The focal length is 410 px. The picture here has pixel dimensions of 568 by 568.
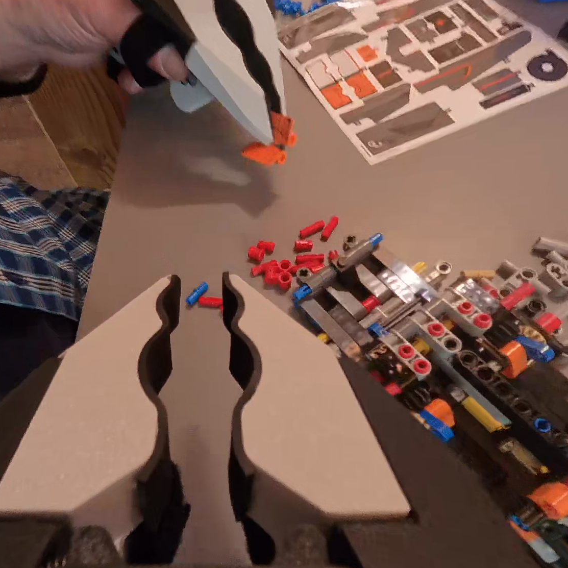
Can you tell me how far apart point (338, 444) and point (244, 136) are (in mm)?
263

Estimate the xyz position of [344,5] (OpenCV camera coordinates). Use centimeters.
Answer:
(4.0, -21.9, 36.3)

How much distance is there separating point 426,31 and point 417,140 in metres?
0.104

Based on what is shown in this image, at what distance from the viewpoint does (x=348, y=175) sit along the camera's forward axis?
278 mm

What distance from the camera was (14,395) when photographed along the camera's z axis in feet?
0.236

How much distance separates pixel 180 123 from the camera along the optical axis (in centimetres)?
30.7

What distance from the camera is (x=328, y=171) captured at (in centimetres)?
28.0

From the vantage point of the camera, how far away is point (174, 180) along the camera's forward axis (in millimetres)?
279

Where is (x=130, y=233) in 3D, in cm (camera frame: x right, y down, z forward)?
(-10.2, -3.2, 25.6)

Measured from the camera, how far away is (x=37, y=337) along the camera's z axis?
0.700 ft

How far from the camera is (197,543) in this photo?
0.169 metres

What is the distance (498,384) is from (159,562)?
6.19 inches

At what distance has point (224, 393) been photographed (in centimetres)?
20.5

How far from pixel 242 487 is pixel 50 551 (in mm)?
34

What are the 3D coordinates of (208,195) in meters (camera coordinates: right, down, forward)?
(-0.053, -0.057, 0.272)

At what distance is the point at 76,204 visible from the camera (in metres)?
0.362
